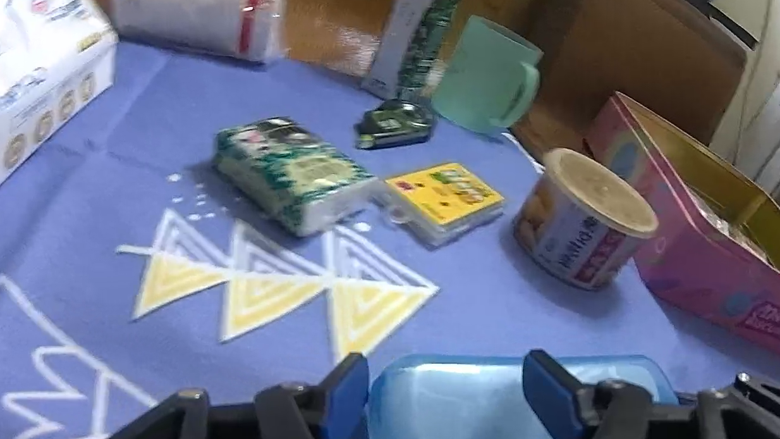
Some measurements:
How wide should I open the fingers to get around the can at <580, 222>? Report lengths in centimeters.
approximately 7 centimetres
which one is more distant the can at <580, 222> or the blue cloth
the can
